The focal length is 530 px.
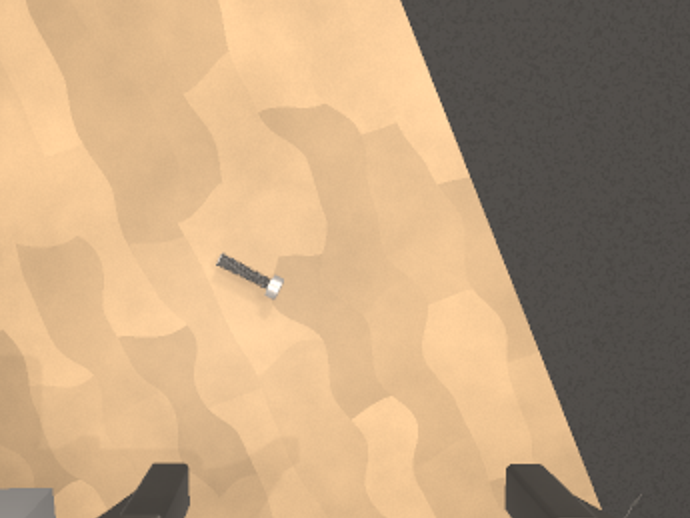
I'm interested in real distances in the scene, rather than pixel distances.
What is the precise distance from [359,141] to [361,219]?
30 millimetres

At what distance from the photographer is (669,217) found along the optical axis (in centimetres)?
22.4

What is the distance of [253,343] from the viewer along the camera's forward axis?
216 mm

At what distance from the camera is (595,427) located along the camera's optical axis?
23.0cm

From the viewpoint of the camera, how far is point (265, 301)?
8.45 inches

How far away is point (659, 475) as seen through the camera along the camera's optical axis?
0.766 ft

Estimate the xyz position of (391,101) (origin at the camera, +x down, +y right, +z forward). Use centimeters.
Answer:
(-6.0, 1.6, 21.2)

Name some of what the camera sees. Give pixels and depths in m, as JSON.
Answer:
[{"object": "bolt", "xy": [251, 275], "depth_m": 0.207}]

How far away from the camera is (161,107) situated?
0.205 meters

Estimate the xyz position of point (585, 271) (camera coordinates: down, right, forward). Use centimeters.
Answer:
(0.6, 9.4, 22.4)

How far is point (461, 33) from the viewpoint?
212 mm

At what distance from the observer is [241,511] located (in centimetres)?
22.1
